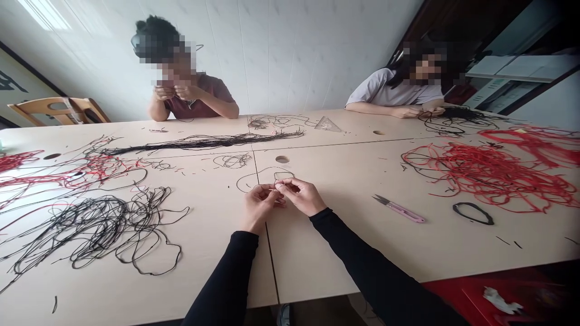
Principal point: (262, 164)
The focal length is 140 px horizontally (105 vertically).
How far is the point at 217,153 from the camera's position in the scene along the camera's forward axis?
570mm

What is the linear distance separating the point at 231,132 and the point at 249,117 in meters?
0.268

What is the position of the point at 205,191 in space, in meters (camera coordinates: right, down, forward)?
(-0.164, 0.104, 0.409)

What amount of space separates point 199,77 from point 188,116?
282 millimetres

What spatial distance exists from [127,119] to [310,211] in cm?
221.2

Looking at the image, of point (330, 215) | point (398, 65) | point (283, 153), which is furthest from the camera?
point (398, 65)

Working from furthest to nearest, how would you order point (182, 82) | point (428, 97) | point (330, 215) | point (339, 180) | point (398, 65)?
1. point (428, 97)
2. point (398, 65)
3. point (182, 82)
4. point (339, 180)
5. point (330, 215)

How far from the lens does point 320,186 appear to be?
40.8cm

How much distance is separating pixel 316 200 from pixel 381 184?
0.262 meters

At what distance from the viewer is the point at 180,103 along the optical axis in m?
0.808

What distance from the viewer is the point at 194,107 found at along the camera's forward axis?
83.8 centimetres

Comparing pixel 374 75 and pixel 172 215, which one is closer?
pixel 172 215

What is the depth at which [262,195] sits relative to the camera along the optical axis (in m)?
0.343

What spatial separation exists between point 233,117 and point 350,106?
745 millimetres

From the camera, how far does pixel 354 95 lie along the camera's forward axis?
882mm

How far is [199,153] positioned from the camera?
580 millimetres

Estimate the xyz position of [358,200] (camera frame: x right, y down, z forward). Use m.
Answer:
(0.241, 0.125, 0.361)

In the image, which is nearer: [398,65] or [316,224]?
[316,224]

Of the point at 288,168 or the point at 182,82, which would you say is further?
the point at 182,82

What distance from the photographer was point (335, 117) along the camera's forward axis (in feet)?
2.760

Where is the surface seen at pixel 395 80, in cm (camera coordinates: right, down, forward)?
(74.2, -61.5, 80.0)

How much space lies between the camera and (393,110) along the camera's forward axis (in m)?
0.802

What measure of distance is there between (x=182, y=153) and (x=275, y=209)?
1.558ft
